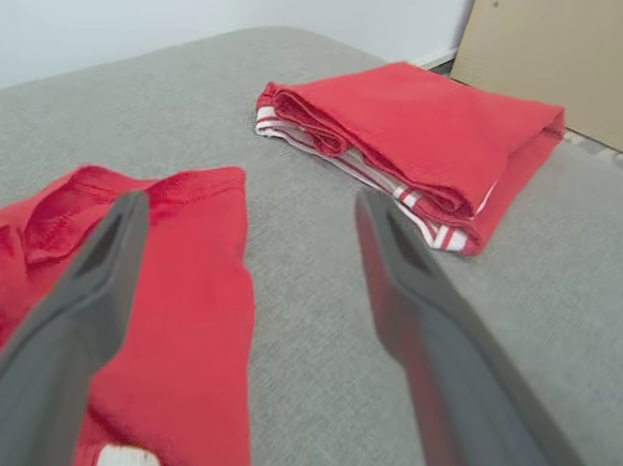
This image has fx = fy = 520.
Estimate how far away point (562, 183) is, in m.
0.386
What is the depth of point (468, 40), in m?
1.302
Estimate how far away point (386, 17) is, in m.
1.038
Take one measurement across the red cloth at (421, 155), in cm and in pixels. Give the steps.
True size ≈ 19.7 cm
Edges: (257, 109), (524, 184)
Size in the image = √((524 − 257)² + (184 − 109)²) = 277 px
